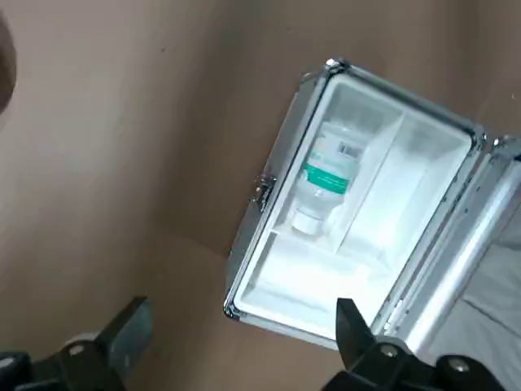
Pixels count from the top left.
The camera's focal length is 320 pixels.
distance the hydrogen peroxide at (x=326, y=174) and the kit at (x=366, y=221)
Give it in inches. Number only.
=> 3.6
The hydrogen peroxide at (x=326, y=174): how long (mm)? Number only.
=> 96
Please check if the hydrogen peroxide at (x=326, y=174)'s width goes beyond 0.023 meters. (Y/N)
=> Y.
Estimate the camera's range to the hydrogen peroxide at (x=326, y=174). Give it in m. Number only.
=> 0.266
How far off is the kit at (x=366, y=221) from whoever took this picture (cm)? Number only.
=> 32.6
